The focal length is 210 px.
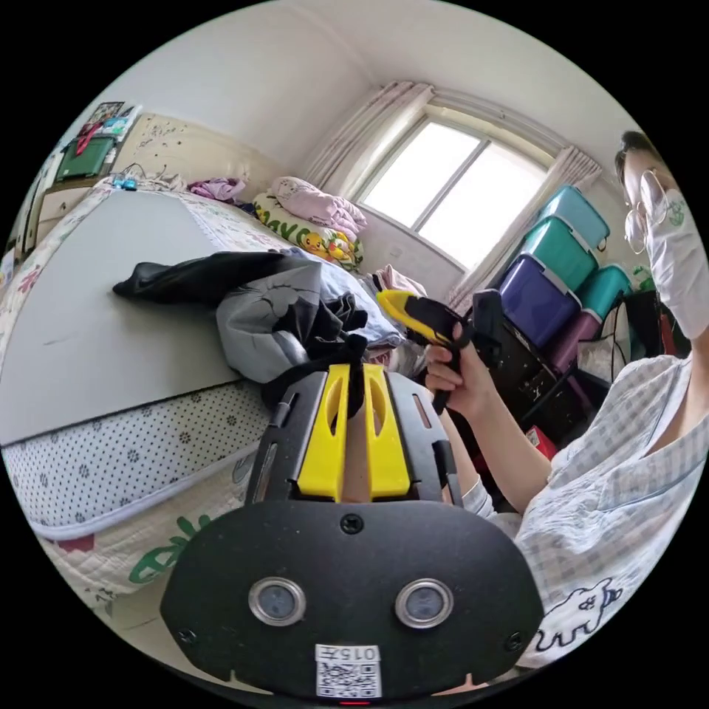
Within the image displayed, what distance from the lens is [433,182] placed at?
166.7 centimetres

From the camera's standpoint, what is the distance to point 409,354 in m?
0.953

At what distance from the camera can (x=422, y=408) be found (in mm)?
90

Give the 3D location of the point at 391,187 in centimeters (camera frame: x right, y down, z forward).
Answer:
(38.7, -202.0, 188.8)

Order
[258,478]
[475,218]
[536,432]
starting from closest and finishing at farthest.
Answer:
1. [258,478]
2. [536,432]
3. [475,218]

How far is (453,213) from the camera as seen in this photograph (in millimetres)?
1651

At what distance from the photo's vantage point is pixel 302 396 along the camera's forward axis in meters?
0.095

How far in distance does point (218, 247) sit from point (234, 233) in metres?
0.355

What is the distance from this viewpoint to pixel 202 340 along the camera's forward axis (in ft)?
0.783

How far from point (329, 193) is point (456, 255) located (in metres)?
1.527

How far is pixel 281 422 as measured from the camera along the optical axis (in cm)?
8.1

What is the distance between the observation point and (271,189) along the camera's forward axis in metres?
1.467

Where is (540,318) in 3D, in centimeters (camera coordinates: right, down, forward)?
(100.9, -23.3, 86.3)

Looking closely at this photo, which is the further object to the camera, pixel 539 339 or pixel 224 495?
pixel 539 339

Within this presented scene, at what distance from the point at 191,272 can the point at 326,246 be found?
1427 mm

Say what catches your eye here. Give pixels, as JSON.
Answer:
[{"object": "dotted mat", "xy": [133, 450]}, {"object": "grey board", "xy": [88, 310]}]

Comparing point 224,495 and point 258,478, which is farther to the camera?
point 224,495

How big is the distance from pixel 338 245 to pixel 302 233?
0.303 meters
